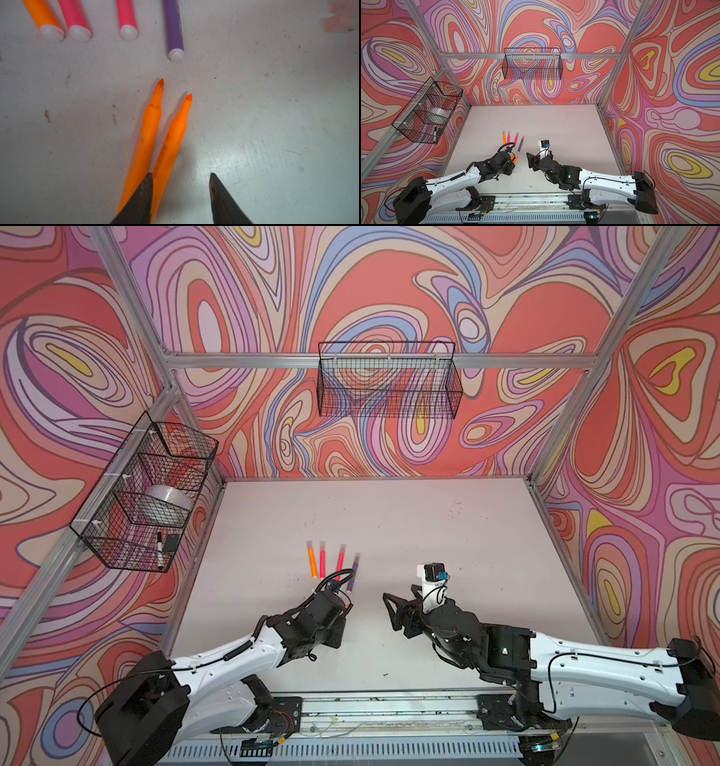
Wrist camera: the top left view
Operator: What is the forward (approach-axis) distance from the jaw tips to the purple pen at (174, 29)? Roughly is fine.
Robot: 8 centimeters
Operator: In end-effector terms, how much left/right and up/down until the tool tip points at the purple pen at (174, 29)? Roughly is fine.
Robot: 1 centimeter to the left, 10 centimeters up
